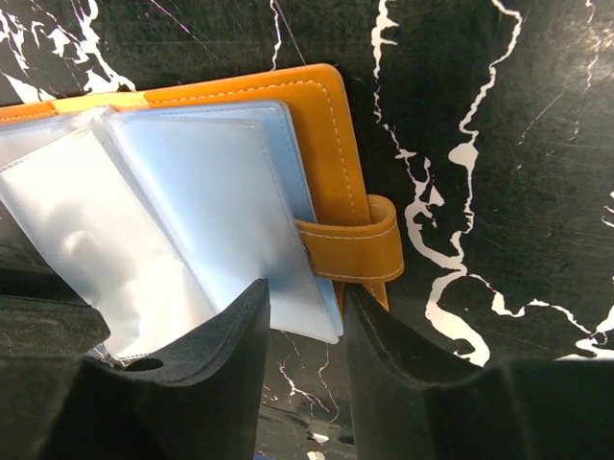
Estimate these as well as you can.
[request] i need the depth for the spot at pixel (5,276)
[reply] 14.2 cm
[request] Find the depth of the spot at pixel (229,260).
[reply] 14.7 cm
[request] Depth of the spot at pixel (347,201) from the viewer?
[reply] 11.5 cm
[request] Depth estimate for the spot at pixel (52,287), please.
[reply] 15.6 cm
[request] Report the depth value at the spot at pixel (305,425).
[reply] 25.1 cm
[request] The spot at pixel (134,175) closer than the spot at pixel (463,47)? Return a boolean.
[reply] False
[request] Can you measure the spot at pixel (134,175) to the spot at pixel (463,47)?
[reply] 10.9 cm
